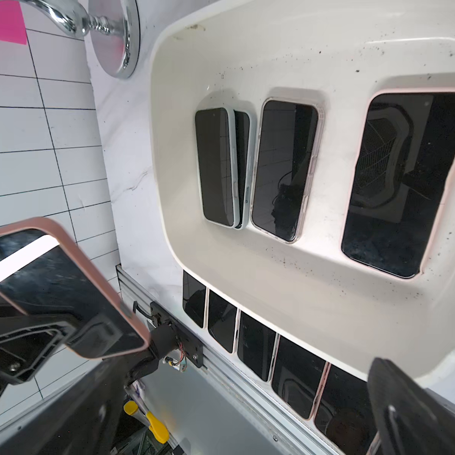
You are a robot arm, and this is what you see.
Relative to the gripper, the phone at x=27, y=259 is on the left.
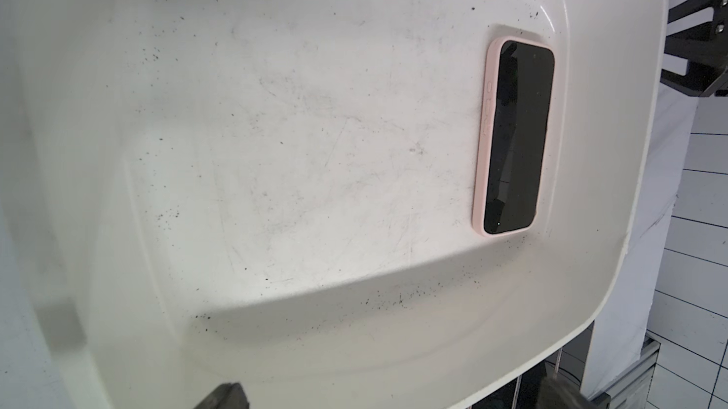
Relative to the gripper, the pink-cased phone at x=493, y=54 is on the right.
